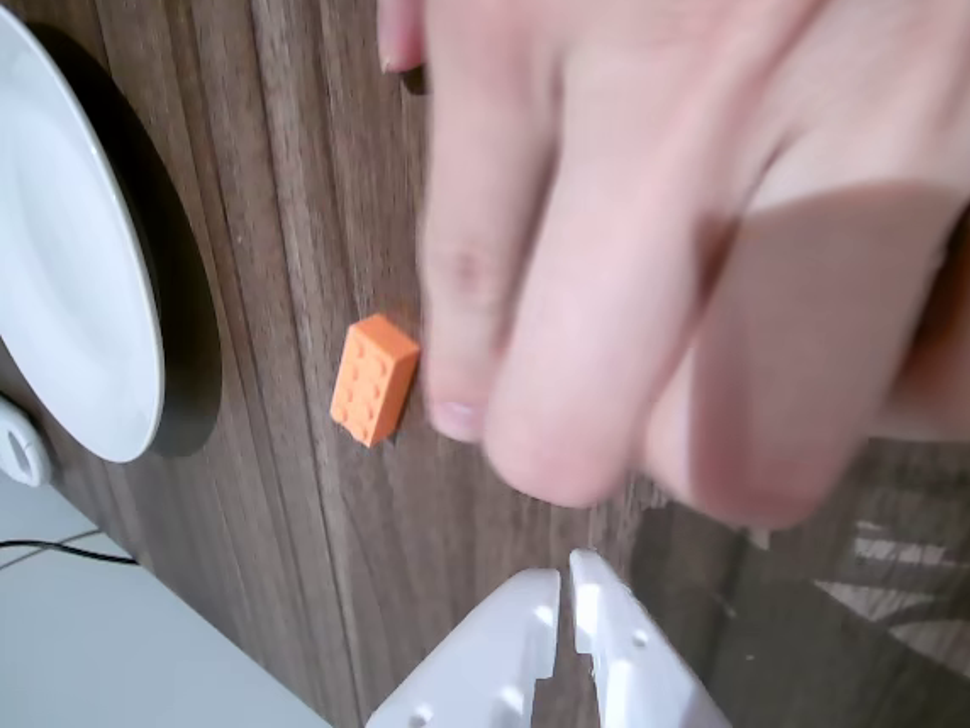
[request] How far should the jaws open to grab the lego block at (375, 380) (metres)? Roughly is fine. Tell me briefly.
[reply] My estimate is 0.02 metres.
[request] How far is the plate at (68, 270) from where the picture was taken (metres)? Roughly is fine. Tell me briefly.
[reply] About 0.27 metres from the camera.
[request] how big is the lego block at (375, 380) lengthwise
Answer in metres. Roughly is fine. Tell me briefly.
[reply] That's around 0.04 metres.
